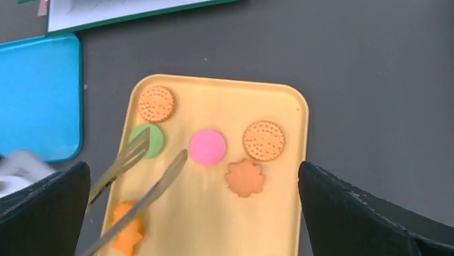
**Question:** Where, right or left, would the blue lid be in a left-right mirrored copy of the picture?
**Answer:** Right.

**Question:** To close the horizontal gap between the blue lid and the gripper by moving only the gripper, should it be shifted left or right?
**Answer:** Left.

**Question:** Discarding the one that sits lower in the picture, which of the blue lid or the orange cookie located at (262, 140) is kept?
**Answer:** The blue lid.

